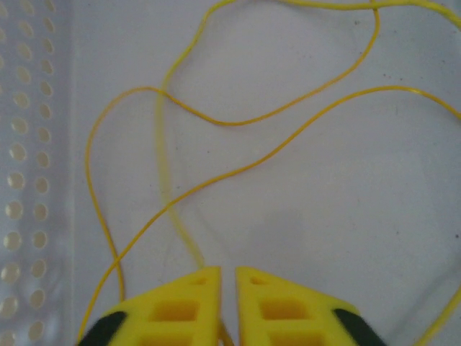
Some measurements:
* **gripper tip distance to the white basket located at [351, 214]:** 3.1 inches
